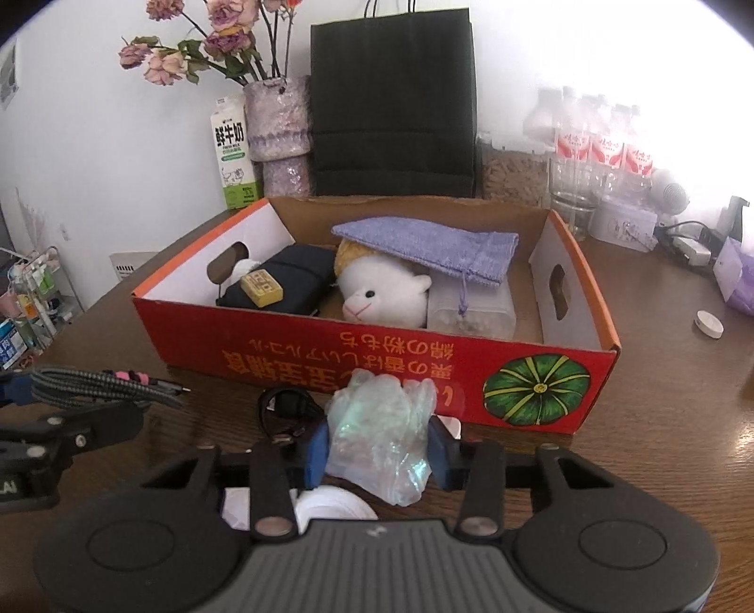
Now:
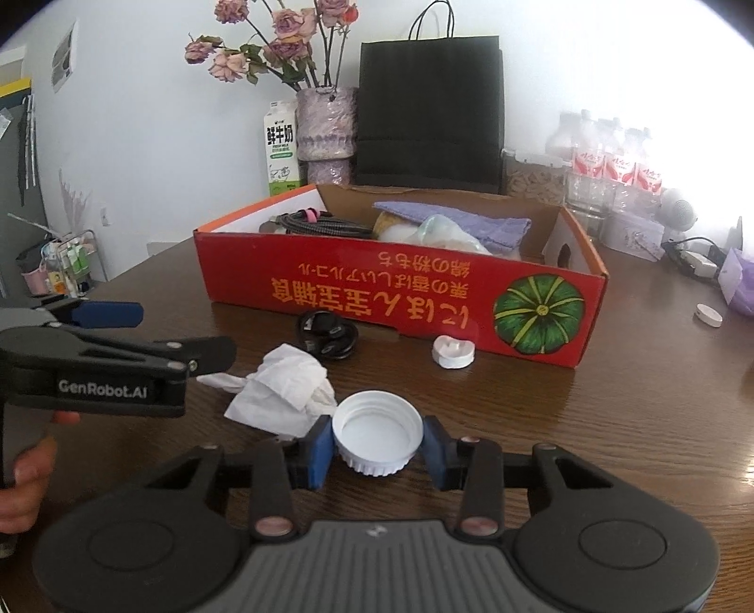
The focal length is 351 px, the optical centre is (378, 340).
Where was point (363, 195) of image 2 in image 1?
[323, 207]
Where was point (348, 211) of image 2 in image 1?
[309, 226]
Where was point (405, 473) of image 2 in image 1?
hidden
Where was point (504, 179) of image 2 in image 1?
[480, 169]
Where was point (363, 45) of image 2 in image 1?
[313, 28]
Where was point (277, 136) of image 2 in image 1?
[226, 136]
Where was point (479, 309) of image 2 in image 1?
[465, 388]
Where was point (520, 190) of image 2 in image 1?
[499, 180]
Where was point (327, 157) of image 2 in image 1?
[282, 156]
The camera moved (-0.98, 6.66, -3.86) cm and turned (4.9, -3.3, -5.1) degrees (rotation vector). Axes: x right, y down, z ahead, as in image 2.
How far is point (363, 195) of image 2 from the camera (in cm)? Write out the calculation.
Same point in image 1: (323, 207)
Lens distortion: too large to triangulate
Depth by eye ≈ 43.2 cm
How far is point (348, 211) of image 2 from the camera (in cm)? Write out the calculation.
Same point in image 1: (309, 226)
Lens distortion: small
With the camera's turn undone = (309, 226) rotated by (-4.9, 3.3, 5.1) degrees = (340, 255)
Shift in y = 255 − 211 = 44 px
Pixels from centre = 255 − 340 = -85 px
Depth = (focal length × move down − pixels from centre × move ahead) / shift = (351 × 6.66 − (-85) × (-3.86)) / 44 = (2337.66 − 328.1) / 44 = 2009.56 / 44 = 45.7 cm
